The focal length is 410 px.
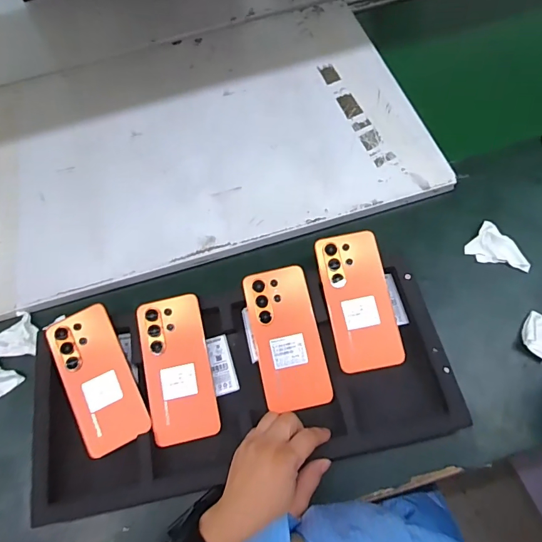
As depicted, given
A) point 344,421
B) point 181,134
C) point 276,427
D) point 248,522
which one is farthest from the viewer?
point 181,134

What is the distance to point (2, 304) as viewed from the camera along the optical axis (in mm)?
523

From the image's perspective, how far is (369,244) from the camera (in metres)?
0.516

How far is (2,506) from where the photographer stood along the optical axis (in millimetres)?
433

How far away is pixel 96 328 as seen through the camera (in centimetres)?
48.7

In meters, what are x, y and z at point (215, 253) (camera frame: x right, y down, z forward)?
(-0.075, -0.024, 0.551)

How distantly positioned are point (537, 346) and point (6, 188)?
0.748m

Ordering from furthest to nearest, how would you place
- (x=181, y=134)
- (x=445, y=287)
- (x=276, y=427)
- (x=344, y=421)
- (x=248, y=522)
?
(x=181, y=134), (x=445, y=287), (x=344, y=421), (x=276, y=427), (x=248, y=522)

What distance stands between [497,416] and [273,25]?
2.373ft

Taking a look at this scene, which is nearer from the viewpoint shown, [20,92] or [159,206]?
[159,206]

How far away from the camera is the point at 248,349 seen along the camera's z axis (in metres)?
0.498

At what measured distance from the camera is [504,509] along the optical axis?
92.1cm

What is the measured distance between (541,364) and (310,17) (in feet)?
2.234

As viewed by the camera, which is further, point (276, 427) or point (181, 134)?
point (181, 134)

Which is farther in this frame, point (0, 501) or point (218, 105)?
point (218, 105)

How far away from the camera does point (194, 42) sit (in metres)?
0.740

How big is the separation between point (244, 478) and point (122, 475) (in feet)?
0.463

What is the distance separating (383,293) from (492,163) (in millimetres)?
290

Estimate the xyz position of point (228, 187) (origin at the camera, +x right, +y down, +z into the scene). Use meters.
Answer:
(-0.063, -0.124, 0.603)

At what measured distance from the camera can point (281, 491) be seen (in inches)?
14.34

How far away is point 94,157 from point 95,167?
0.018m

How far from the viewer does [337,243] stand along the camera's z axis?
0.515 meters

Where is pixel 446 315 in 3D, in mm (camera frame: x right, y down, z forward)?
(227, 57, 525)
